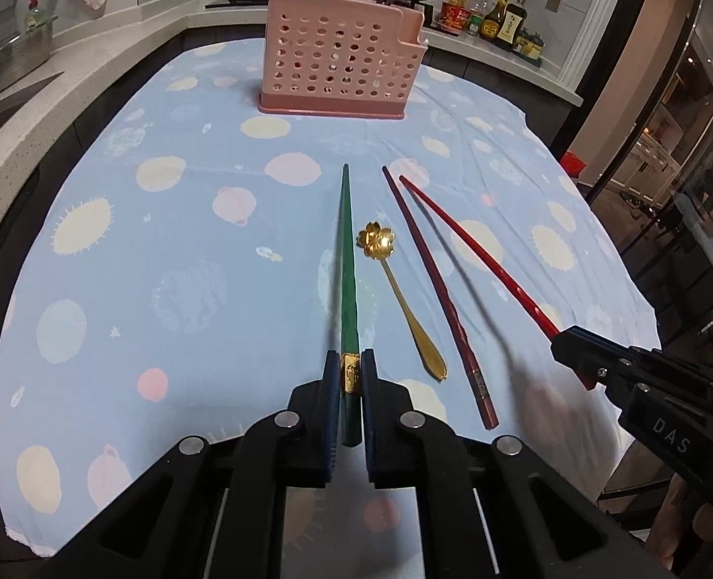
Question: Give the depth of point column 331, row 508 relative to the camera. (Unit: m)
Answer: 0.129 meters

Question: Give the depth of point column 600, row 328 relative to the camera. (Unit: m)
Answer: 0.236 meters

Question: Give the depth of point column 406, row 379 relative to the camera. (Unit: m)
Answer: 0.176 meters

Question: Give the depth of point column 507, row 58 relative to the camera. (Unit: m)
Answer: 0.712 meters

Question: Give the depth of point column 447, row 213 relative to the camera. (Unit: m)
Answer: 0.266 meters

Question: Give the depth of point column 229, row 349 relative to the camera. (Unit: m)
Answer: 0.163 meters

